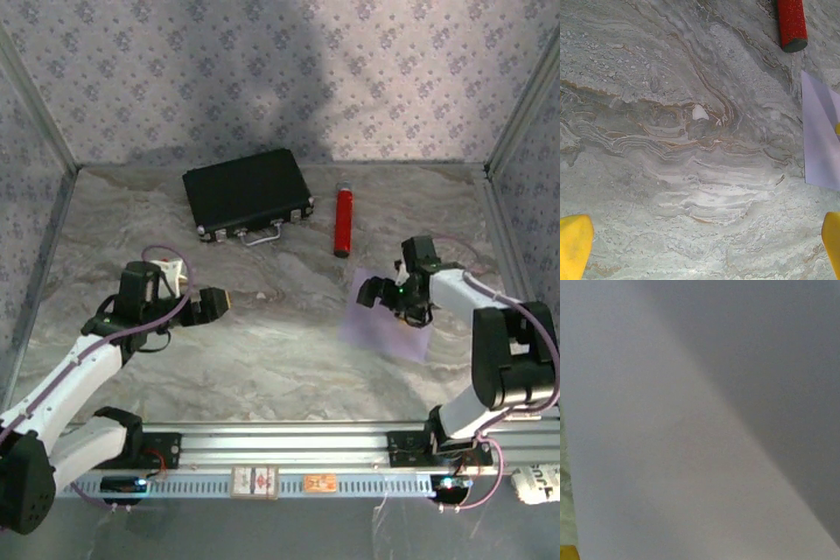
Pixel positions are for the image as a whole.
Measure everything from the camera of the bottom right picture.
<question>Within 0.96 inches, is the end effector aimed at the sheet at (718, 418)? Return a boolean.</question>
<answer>false</answer>
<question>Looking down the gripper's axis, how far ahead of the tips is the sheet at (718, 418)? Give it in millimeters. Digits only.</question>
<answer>25</answer>
